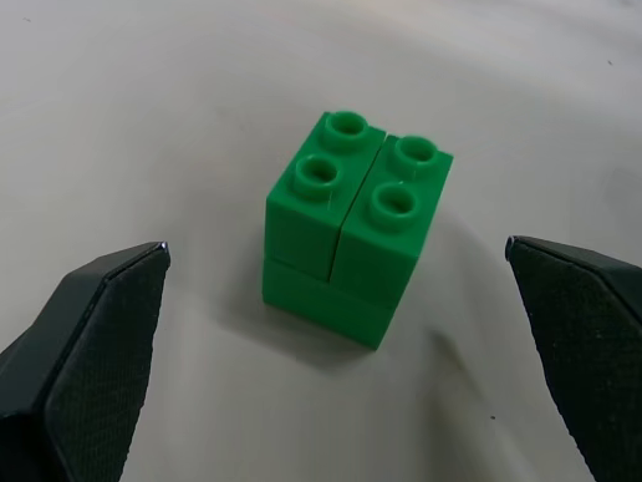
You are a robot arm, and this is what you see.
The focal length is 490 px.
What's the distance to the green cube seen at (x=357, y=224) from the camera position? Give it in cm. Around 9.5 centimetres.
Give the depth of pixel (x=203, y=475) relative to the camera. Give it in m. Around 0.092 metres.
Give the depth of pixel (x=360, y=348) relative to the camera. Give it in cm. Around 11.6 centimetres.
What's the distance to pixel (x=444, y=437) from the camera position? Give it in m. Around 0.105 metres.
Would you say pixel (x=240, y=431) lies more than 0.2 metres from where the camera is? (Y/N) N.
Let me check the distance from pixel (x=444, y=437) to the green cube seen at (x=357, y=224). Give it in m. Around 0.049 metres.
